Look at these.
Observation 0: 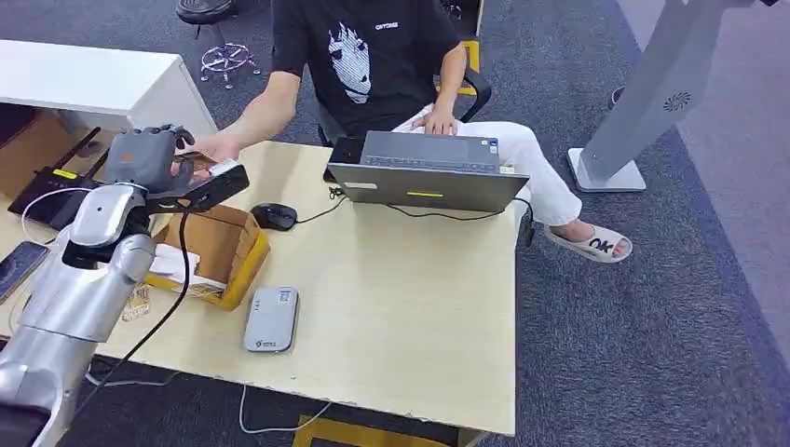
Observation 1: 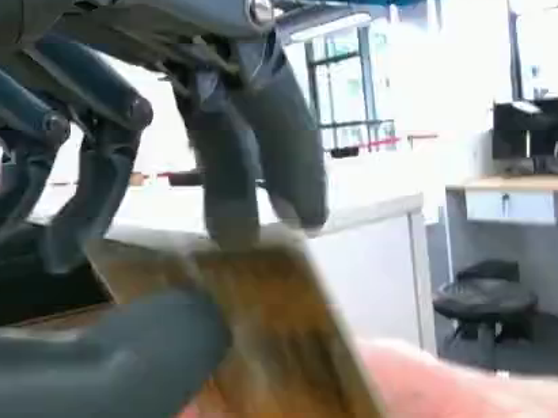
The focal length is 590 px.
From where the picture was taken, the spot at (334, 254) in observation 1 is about 0.402 m away.
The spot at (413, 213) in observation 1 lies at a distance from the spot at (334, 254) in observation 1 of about 0.080 m.
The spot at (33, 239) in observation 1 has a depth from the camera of 0.691 m.
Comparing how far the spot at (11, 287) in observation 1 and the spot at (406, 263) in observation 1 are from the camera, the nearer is the spot at (406, 263) in observation 1.
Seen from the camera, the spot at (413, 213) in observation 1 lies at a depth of 0.445 m.
